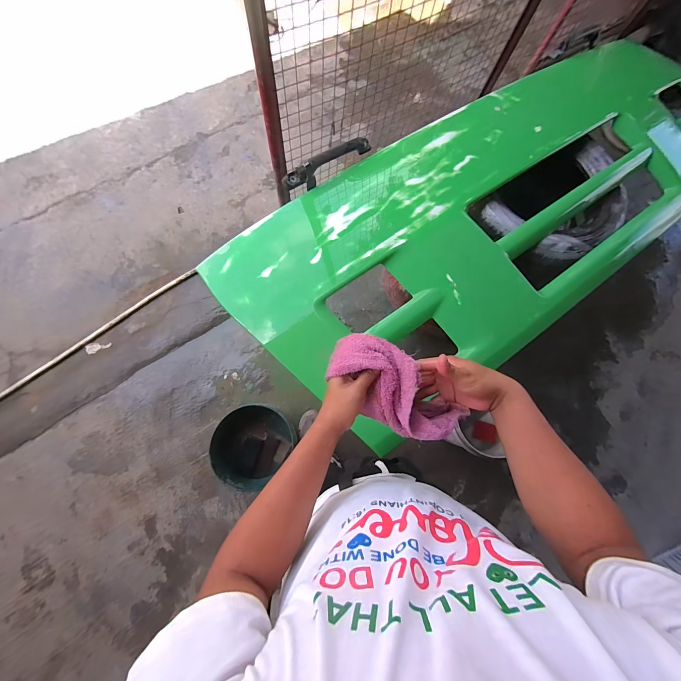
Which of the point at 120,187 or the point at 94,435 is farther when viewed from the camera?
the point at 120,187

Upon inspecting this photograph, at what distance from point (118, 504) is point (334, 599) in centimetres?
141.2

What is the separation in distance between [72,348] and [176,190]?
90.1 centimetres

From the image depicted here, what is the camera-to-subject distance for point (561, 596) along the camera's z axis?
23.1 centimetres

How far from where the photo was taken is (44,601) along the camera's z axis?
44.03 inches

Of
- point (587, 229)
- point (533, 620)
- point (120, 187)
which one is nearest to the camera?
point (533, 620)

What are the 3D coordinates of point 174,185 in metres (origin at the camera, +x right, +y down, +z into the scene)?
(-0.855, -0.798, 1.569)

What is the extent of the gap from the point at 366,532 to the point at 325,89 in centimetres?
135.1

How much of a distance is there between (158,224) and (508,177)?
1.549 meters

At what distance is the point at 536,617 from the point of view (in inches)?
8.63

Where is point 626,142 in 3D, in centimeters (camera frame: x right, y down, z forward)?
(94.4, -65.1, 100.4)

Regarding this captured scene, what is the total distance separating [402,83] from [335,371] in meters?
1.417

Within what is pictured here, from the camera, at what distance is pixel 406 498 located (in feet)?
1.304

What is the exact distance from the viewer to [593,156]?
0.988 meters

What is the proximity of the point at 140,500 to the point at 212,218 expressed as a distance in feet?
4.354

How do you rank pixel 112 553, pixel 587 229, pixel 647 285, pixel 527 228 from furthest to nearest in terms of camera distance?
pixel 647 285 > pixel 112 553 > pixel 587 229 > pixel 527 228

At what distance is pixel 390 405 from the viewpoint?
44.0cm

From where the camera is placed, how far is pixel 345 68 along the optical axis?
106.7cm

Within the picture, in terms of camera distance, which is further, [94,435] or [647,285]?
[647,285]

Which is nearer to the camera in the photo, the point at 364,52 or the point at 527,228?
the point at 527,228

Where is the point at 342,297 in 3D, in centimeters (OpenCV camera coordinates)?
(1.1, -20.8, 148.9)

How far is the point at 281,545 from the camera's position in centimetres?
38.2

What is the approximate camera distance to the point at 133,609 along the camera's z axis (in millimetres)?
1150
